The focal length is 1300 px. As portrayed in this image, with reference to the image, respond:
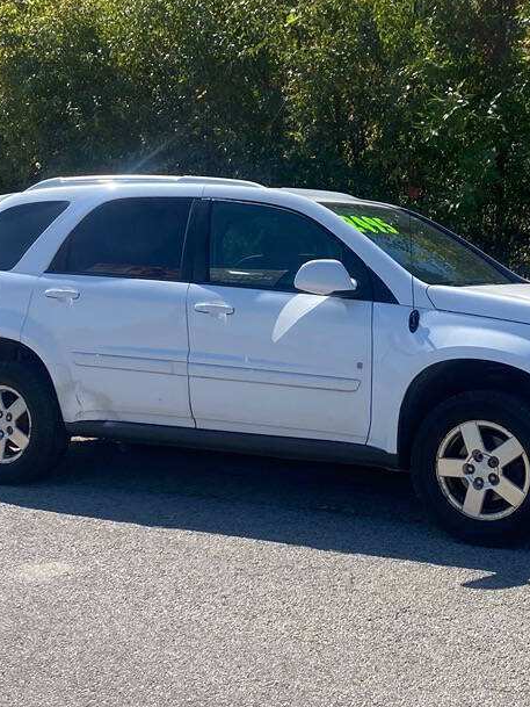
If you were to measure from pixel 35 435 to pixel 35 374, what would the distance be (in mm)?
365

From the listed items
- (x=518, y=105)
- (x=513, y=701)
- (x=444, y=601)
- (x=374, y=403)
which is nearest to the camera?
(x=513, y=701)

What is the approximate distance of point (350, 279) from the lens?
6.84 metres

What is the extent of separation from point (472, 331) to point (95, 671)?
8.72 feet

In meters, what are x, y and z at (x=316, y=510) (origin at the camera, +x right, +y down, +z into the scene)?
(0.29, 0.88, 7.32)

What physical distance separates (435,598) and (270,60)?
6.95 metres

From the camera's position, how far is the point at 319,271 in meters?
6.80

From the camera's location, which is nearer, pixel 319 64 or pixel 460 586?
pixel 460 586

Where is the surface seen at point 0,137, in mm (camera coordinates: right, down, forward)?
(-2582, -2111, 12688)

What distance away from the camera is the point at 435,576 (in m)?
6.05

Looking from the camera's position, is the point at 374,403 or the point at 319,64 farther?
the point at 319,64

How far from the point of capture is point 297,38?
11311mm

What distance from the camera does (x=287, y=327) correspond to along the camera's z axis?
699 centimetres

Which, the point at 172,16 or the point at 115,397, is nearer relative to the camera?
the point at 115,397

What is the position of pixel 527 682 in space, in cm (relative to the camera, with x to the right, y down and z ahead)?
(96, 119, 475)

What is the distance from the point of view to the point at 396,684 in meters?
4.74

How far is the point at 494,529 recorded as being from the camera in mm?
6417

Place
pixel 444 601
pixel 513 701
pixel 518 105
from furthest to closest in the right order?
pixel 518 105 > pixel 444 601 > pixel 513 701

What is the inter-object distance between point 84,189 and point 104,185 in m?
0.14

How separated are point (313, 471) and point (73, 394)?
162 cm

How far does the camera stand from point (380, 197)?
37.3 ft

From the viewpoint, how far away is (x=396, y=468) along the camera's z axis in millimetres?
6837

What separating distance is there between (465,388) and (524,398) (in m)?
0.32
